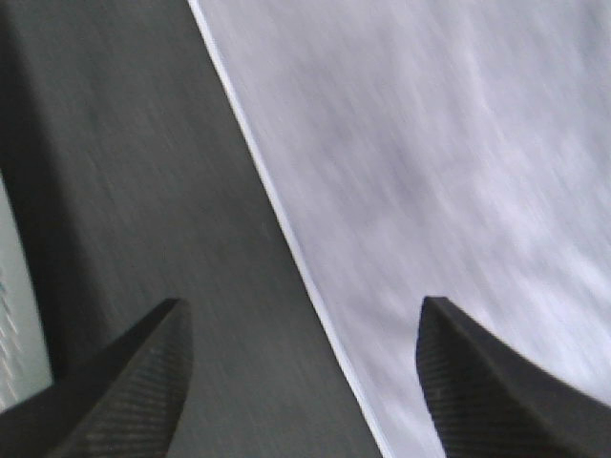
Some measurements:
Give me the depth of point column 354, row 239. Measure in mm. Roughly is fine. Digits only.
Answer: 280
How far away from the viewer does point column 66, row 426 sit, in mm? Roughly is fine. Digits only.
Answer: 66
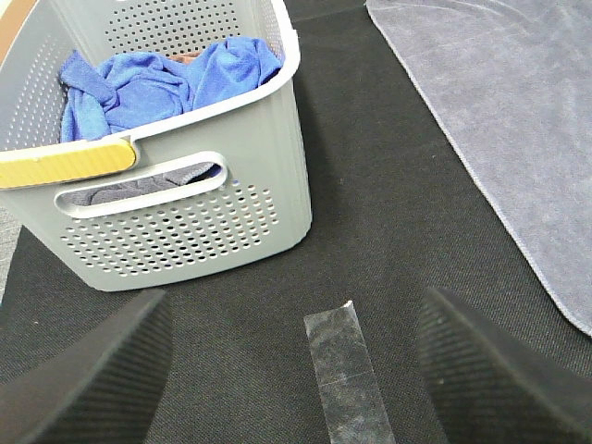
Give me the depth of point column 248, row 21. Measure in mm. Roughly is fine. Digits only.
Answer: 604
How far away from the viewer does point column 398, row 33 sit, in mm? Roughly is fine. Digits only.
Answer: 647
